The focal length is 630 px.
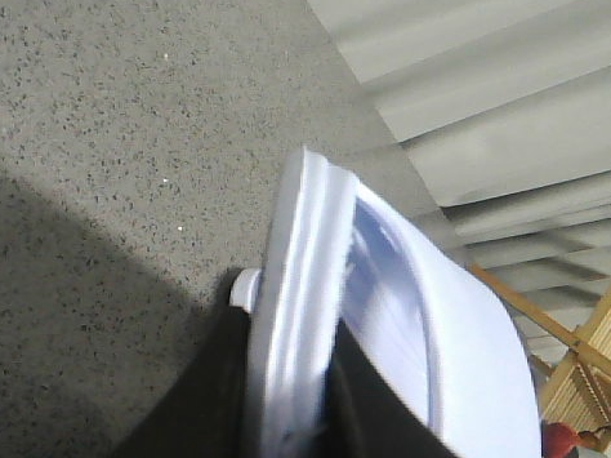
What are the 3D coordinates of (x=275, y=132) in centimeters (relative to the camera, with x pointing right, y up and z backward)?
(-2.3, 7.5, -48.5)

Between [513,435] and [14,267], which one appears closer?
[513,435]

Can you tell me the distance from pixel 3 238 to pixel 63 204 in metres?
0.036

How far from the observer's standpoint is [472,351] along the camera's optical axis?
0.140 meters

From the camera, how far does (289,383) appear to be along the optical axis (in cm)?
8.8

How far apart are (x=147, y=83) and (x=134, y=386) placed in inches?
6.35

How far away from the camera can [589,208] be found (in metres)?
0.994

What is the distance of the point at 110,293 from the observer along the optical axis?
0.289 meters

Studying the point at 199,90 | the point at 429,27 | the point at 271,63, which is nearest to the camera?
the point at 199,90

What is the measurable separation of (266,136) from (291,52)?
0.388 ft

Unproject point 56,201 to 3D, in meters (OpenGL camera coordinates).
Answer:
(-0.107, 0.012, -0.270)

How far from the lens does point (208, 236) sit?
37.2 cm

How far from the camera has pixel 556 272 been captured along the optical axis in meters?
1.159

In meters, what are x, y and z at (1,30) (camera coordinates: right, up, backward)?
(-0.128, 0.084, -0.259)

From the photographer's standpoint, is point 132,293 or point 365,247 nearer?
point 365,247

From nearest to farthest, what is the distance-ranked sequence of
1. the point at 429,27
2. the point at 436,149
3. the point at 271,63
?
the point at 271,63 → the point at 429,27 → the point at 436,149

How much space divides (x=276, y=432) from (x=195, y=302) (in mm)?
268

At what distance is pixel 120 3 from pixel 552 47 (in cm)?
51.8

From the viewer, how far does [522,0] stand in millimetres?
611

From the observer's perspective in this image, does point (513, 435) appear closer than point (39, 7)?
Yes

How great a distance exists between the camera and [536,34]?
2.206ft

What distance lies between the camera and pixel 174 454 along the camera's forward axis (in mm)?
71

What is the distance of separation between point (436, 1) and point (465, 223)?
0.476m
